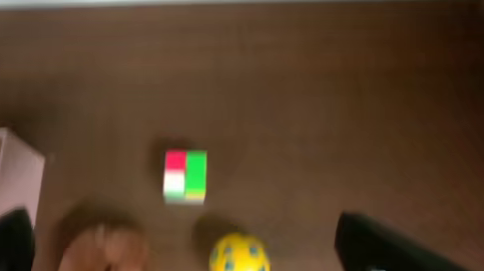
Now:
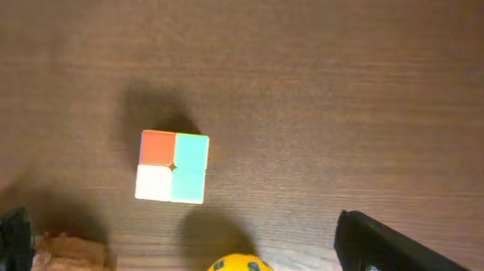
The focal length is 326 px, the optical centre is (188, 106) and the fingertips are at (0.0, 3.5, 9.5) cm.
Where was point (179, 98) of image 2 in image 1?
[188, 143]
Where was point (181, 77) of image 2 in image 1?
[189, 131]
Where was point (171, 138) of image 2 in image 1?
[184, 154]
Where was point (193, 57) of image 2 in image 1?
[196, 119]
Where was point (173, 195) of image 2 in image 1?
[186, 189]
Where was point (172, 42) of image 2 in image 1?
[183, 111]
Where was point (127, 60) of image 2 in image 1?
[155, 122]
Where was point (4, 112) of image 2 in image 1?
[78, 154]
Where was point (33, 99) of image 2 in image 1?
[96, 147]
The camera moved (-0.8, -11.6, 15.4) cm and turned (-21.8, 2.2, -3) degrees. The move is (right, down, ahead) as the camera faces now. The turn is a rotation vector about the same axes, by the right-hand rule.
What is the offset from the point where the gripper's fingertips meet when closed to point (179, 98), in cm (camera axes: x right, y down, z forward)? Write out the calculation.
In image 1: (188, 143)
Lens distortion: small
Without the rotation = (188, 143) rotated by (21.8, -2.2, 3) degrees = (176, 16)
Disparity in y = 16 − 98 = -82 px
Pixels from centre = 16 − 106 = -90 px
Depth = (focal length × move down − pixels from centre × move ahead) / disparity = (326 × (-11.6) − (-90) × 15.4) / (-82) = (-3781.6 − (-1386)) / (-82) = -2395.6 / (-82) = 29.2 cm
Right of the camera = (x − centre x) × depth / focal length = (179 − 188) × 29.2 / 326 = -0.8 cm
Down from the camera = (y − centre y) × depth / focal length = (98 − 106) × 29.2 / 326 = -0.7 cm
From the fingertips = (right, down, depth) − fingertips = (-0.8, -0.7, 29.2) − (0.0, 3.5, 9.5) = (-0.8, -4.2, 19.7) cm
Between the fingers? no
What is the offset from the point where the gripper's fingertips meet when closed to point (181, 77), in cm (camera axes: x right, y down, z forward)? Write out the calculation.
In image 1: (189, 131)
Lens distortion: small
Without the rotation = (189, 131) rotated by (21.8, -2.2, 3) degrees = (178, 3)
Disparity in y = 3 − 77 = -74 px
Pixels from centre = 3 − 106 = -103 px
Depth = (focal length × move down − pixels from centre × move ahead) / disparity = (326 × (-11.6) − (-103) × 15.4) / (-74) = (-3781.6 − (-1586.2)) / (-74) = -2195.4 / (-74) = 29.7 cm
Right of the camera = (x − centre x) × depth / focal length = (181 − 188) × 29.7 / 326 = -0.6 cm
Down from the camera = (y − centre y) × depth / focal length = (77 − 106) × 29.7 / 326 = -2.6 cm
From the fingertips = (right, down, depth) − fingertips = (-0.6, -2.6, 29.7) − (0.0, 3.5, 9.5) = (-0.6, -6.1, 20.2) cm
Between the fingers? no
